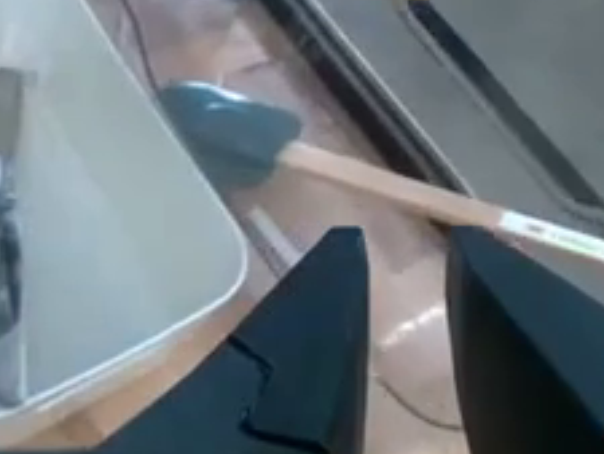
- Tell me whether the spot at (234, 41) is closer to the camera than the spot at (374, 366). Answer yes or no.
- No
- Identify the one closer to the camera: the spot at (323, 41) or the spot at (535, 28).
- The spot at (323, 41)
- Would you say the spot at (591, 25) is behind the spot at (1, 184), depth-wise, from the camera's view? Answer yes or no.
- Yes
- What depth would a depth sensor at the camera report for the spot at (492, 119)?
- 184.0 cm
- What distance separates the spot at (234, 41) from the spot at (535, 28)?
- 169.1 cm
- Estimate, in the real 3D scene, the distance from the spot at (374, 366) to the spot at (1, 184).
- 20.1 cm
